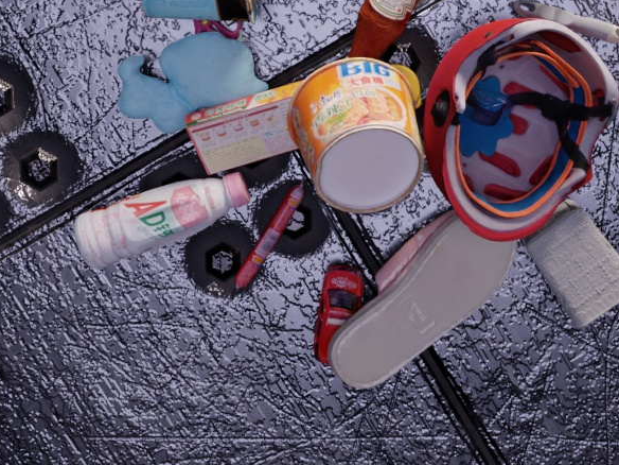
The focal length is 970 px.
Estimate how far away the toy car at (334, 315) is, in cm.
115.5
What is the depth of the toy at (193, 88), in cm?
112.0
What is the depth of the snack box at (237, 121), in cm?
112.3
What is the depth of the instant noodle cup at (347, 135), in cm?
107.2
